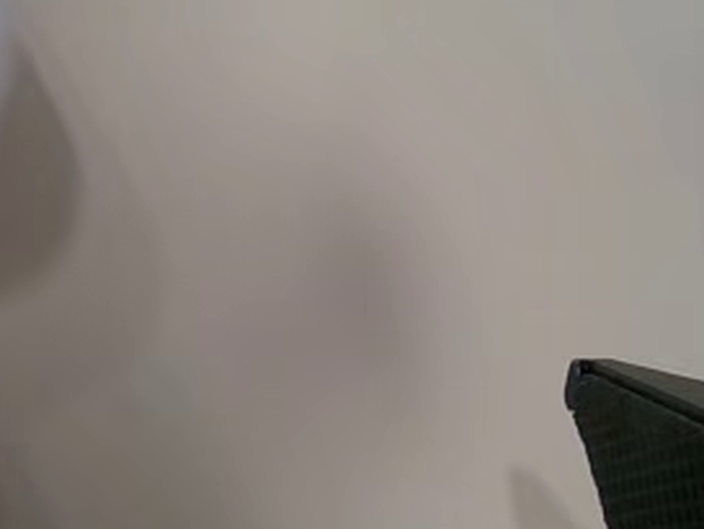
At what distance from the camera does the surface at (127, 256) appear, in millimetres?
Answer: The z-distance from the camera to the surface at (127, 256) is 117 millimetres.
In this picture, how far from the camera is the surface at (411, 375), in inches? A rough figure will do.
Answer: The surface at (411, 375) is at a depth of 5 inches.
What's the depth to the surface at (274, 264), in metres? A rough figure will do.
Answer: The camera sees the surface at (274, 264) at a depth of 0.13 metres.
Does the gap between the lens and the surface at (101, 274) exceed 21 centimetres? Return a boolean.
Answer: False
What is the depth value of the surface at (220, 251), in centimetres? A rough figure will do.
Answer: The distance between the lens and the surface at (220, 251) is 13 centimetres.
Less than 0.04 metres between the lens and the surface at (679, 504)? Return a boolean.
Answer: False
